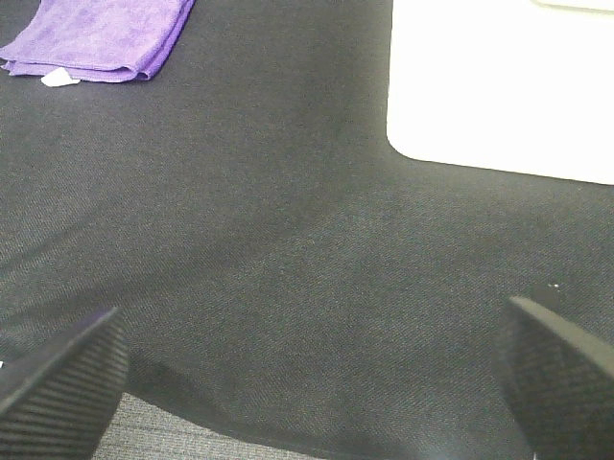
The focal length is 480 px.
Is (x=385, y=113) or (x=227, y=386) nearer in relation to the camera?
(x=227, y=386)

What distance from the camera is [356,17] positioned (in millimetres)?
561

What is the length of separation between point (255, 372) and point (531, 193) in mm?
270

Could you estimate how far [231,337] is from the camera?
34.7cm

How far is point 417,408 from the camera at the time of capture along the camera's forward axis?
0.317 meters

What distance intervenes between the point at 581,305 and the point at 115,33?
20.75 inches

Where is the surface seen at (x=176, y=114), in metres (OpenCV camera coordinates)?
(-0.130, -0.099, 0.479)

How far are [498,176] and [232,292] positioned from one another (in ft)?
0.815

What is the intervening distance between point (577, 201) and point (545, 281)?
0.085 metres

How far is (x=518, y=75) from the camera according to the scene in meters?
0.333

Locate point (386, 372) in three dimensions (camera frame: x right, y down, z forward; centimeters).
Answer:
(5.4, 10.9, 33.0)

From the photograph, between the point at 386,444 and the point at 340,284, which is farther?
the point at 340,284

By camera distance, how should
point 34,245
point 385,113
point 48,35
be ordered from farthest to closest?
point 48,35 → point 385,113 → point 34,245

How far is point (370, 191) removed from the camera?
0.418m

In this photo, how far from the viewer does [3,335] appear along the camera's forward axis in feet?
1.156

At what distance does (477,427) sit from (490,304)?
0.289 feet

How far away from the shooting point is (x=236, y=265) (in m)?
0.380

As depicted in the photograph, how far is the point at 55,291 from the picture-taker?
0.371 m

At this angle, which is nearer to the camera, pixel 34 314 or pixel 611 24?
pixel 611 24

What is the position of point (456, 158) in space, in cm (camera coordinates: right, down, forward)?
(13.0, -4.8, 42.0)

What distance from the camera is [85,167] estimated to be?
0.442 meters

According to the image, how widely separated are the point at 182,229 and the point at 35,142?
0.607ft

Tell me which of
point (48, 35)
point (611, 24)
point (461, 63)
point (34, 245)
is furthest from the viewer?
point (48, 35)
